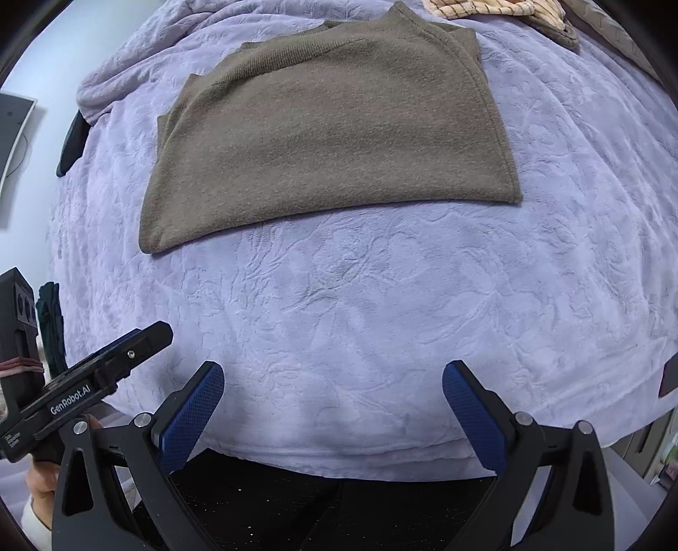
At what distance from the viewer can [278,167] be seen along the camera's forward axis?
22.3 centimetres

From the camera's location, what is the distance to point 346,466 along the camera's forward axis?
213 millimetres

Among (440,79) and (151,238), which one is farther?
(151,238)

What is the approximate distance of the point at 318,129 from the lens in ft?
0.696

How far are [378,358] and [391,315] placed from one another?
36 millimetres

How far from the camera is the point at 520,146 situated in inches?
6.64

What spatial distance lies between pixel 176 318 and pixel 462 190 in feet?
1.023

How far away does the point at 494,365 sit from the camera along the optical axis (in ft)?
0.561

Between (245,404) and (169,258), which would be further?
(169,258)

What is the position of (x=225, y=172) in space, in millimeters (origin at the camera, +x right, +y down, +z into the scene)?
(-112, -123, 239)

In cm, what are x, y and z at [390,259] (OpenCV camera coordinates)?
(4.6, -2.3, 19.8)

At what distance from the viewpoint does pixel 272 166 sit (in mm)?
225

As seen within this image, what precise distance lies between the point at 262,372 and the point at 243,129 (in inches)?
9.97

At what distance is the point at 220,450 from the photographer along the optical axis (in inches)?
9.58

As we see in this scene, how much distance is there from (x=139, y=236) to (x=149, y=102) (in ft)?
0.994

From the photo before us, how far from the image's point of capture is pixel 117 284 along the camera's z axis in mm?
302

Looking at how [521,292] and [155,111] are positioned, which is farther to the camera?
[155,111]

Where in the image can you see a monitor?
[10,140]
